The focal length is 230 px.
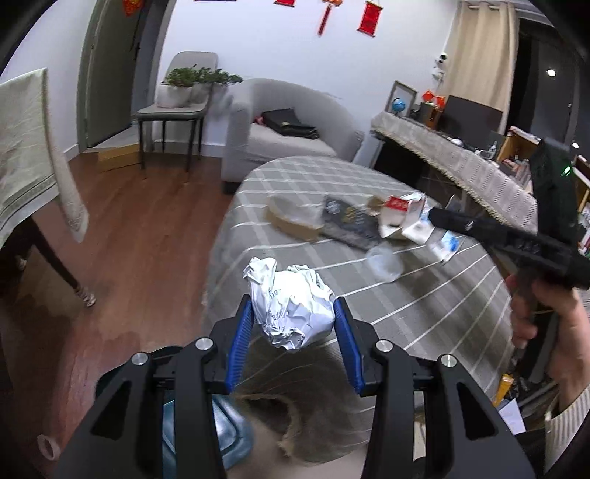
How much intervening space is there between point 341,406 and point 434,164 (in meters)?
1.282

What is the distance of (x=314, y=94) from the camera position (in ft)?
4.291

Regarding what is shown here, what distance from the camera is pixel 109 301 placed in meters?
0.563

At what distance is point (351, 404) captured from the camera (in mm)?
132

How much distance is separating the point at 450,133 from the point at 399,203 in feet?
5.430

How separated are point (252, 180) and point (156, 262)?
0.675 metres

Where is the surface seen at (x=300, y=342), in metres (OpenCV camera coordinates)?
(0.004, 0.050, 0.108)

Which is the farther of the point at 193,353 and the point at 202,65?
the point at 202,65

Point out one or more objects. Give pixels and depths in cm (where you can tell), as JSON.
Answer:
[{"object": "tape roll", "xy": [291, 217], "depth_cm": 23.0}, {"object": "crumpled white paper ball", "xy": [291, 306], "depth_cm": 11.1}, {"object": "clear plastic lid", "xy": [384, 260]}, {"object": "blue container", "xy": [226, 432], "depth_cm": 39.4}, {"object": "black pouch", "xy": [350, 221], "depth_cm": 22.9}, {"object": "round table", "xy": [424, 313], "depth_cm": 18.3}]

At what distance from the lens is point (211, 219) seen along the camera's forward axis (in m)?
1.025

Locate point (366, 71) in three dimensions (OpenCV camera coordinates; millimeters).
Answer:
(552, -1306, 1274)

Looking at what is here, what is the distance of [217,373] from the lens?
63 mm

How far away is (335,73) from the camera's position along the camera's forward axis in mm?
1288

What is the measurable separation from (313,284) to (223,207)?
1.072m

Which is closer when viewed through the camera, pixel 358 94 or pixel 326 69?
pixel 326 69

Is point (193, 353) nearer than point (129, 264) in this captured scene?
Yes

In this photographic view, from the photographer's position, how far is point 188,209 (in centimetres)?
103.6

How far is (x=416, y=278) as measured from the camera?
0.730ft
